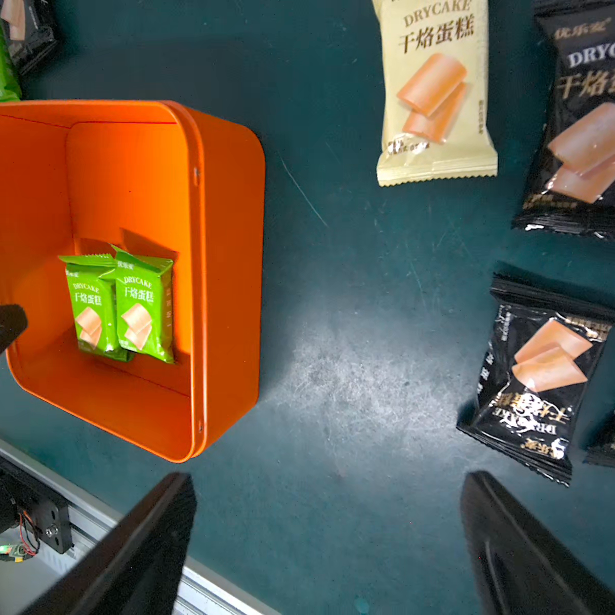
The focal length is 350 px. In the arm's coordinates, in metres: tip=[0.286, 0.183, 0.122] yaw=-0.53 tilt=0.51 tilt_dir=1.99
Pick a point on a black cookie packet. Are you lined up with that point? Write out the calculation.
Black cookie packet: at (546, 342)
Where the gripper would land: (407, 363)
Offset right in the image ≈ 0.063 m
Offset up in the image ≈ 0.024 m
Image right, in the arm's axes = (cos(yaw), sin(yaw)) = (cos(-0.53), sin(-0.53)) = (0.863, -0.506)
Image up, in the arm's axes = (-sin(yaw), cos(yaw)) = (0.506, 0.863)
Move = offset right × image right + offset up × image up = 0.063 × (0.863, -0.506) + 0.024 × (0.506, 0.863) = (0.067, -0.011) m
New position = tip + move = (0.286, 0.183) + (0.067, -0.011) = (0.353, 0.172) m
Distance to move = √(0.067² + (-0.011)²) = 0.068 m
Lined up (within 0.02 m)? 0.068 ≥ 0.02, so no
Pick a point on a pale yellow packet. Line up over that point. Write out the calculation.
Pale yellow packet: at (437, 144)
Where the gripper would land: (407, 363)
Offset right in the image ≈ 0.010 m
Offset up in the image ≈ 0.107 m
Image right, in the arm's axes = (cos(yaw), sin(yaw)) = (cos(-0.53), sin(-0.53)) = (0.863, -0.506)
Image up, in the arm's axes = (-sin(yaw), cos(yaw)) = (0.506, 0.863)
Move = offset right × image right + offset up × image up = 0.010 × (0.863, -0.506) + 0.107 × (0.506, 0.863) = (0.063, 0.087) m
New position = tip + move = (0.286, 0.183) + (0.063, 0.087) = (0.349, 0.270) m
Distance to move = √(0.063² + 0.087²) = 0.107 m
Lined up before moving (within 0.02 m)? 0.107 ≥ 0.02, so no
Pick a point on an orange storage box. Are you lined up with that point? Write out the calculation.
Orange storage box: at (140, 176)
Where the gripper would land: (407, 363)
Offset right in the image ≈ -0.197 m
Offset up in the image ≈ 0.107 m
Image right, in the arm's axes = (cos(yaw), sin(yaw)) = (cos(-0.53), sin(-0.53)) = (0.863, -0.506)
Image up, in the arm's axes = (-sin(yaw), cos(yaw)) = (0.506, 0.863)
Move = offset right × image right + offset up × image up = -0.197 × (0.863, -0.506) + 0.107 × (0.506, 0.863) = (-0.116, 0.192) m
New position = tip + move = (0.286, 0.183) + (-0.116, 0.192) = (0.170, 0.375) m
Distance to move = √((-0.116)² + 0.192²) = 0.224 m
Lined up (within 0.02 m)? 0.224 ≥ 0.02, so no
